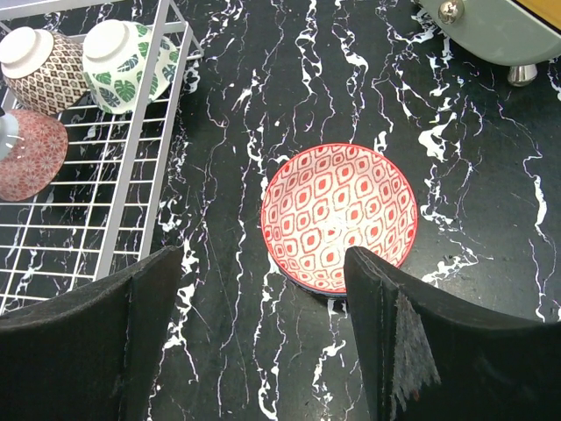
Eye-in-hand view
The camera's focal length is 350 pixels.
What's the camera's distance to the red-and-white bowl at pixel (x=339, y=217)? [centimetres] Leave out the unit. 31.1
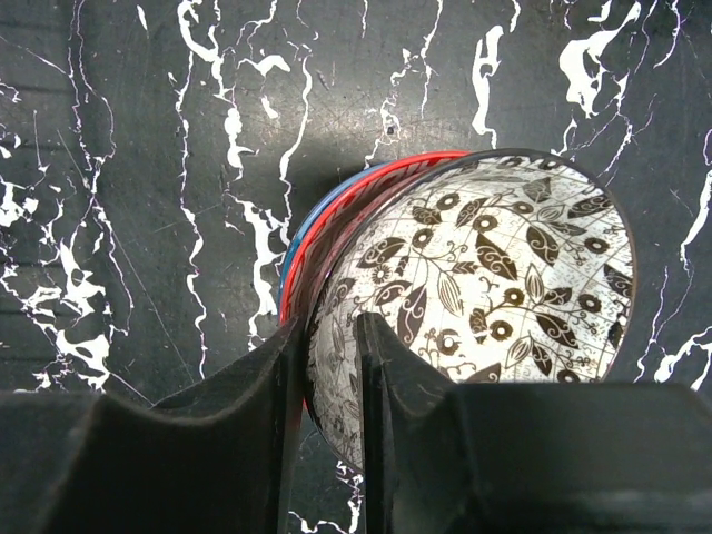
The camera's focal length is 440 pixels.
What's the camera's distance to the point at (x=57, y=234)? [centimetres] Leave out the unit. 22.2
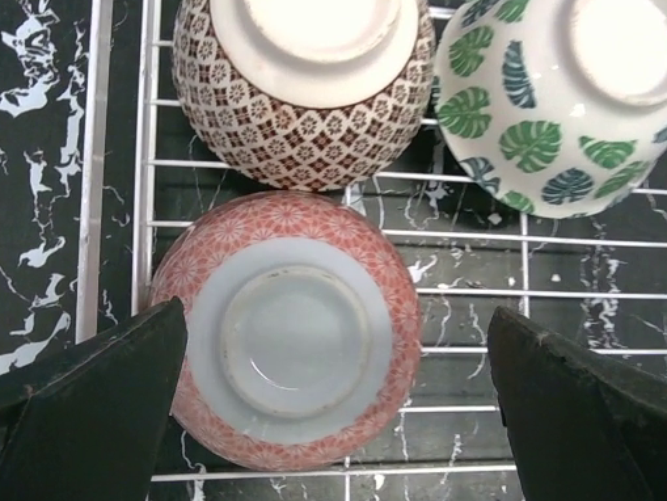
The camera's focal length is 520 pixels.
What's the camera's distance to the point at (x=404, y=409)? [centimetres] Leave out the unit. 26.8
